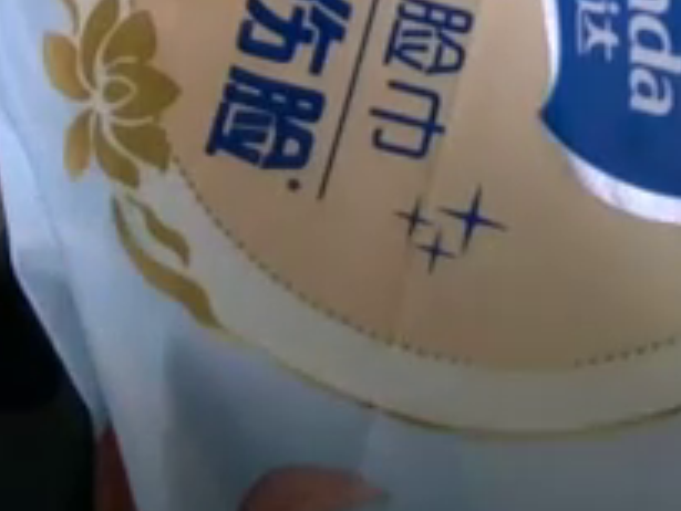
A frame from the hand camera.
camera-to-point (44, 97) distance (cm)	7.4
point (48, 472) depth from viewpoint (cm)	7.8
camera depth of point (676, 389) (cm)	7.0
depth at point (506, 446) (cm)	7.2
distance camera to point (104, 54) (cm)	7.1
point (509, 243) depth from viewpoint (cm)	6.9
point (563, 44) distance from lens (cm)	6.5
